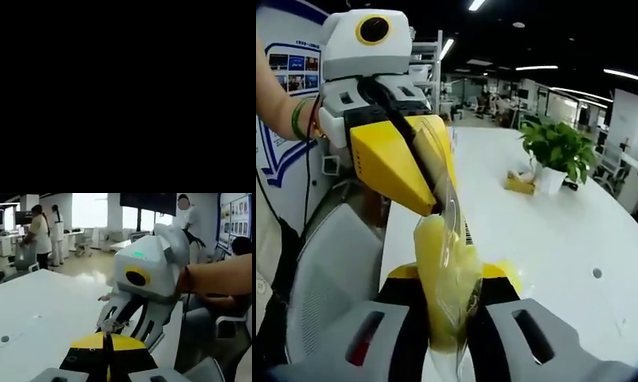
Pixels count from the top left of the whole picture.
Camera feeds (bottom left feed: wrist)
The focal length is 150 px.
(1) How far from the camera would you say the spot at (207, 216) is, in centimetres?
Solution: 352.8cm.
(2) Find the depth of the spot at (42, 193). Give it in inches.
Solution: I'd estimate 184.8in.
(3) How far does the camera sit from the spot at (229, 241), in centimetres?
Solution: It's 259.8cm away.
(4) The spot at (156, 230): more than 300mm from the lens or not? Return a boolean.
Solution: false
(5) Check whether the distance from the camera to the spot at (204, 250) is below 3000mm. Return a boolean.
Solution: true
